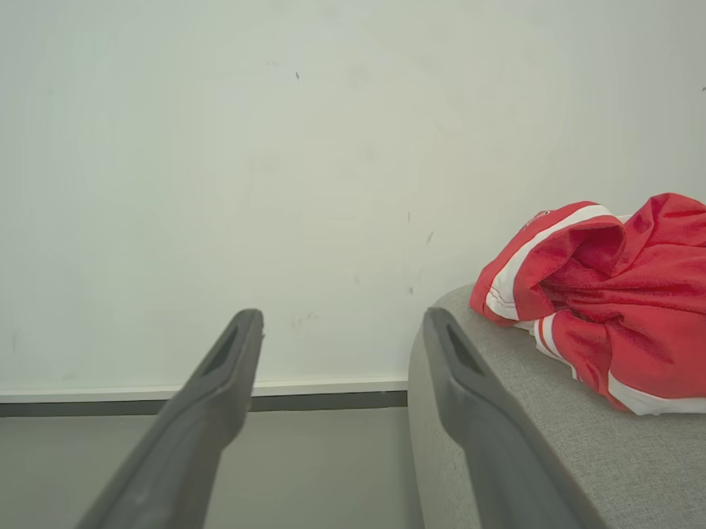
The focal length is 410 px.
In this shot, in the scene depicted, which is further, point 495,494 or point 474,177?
point 474,177

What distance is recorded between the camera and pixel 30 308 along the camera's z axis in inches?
28.69

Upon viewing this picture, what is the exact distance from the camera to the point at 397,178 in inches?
24.70

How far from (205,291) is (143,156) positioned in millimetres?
230

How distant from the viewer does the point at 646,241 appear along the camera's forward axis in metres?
0.310

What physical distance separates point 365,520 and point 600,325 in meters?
0.469

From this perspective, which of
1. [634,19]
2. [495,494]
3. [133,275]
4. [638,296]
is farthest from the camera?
[133,275]

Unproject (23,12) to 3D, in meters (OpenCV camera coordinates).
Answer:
(-0.450, -0.345, 0.570)

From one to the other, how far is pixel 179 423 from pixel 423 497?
42.0cm

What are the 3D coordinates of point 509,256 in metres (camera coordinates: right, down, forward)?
(0.148, -0.008, 0.387)

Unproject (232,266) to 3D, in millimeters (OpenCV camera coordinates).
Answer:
(-203, 5, 687)

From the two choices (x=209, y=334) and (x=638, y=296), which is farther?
(x=209, y=334)

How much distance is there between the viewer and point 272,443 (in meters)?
0.726

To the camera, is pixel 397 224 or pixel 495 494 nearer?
pixel 495 494

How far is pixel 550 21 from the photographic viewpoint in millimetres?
547

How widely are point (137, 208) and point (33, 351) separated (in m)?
0.392

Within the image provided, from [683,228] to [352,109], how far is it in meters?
0.432

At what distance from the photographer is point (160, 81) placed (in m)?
0.596

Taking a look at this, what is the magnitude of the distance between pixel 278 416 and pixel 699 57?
0.879m

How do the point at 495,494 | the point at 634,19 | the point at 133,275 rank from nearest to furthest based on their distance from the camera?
the point at 495,494 < the point at 634,19 < the point at 133,275

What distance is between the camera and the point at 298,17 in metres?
0.562

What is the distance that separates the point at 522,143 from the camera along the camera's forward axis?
0.603m

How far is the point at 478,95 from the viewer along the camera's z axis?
58.4 centimetres
